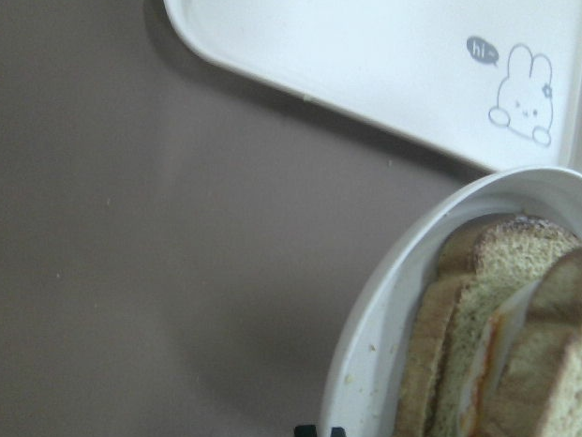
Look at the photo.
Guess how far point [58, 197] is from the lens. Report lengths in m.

0.207 m or so.

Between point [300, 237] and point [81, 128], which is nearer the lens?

That's point [81, 128].

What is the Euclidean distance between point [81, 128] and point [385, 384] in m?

Around 0.180 m, point to point.

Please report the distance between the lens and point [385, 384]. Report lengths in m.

Maybe 0.165 m.

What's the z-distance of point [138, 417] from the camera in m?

Estimated at 0.219 m.

